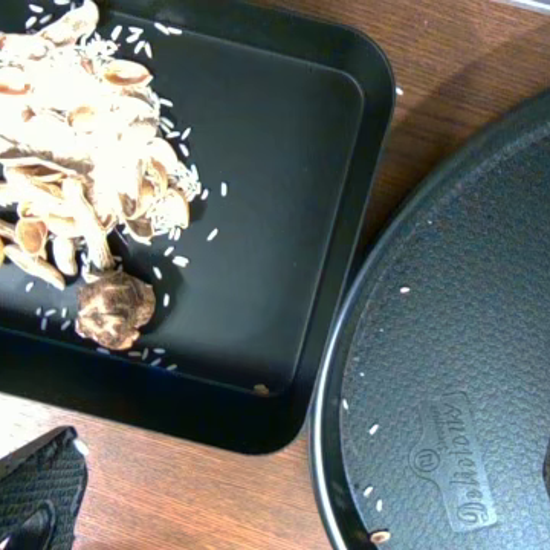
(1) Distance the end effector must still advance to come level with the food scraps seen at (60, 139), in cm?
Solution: 16.8cm
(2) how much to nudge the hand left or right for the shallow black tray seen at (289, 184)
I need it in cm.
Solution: 1.4cm left
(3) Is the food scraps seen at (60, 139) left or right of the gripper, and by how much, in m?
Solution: 0.122m left
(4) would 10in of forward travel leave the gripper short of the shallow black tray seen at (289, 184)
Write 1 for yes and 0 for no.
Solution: 0
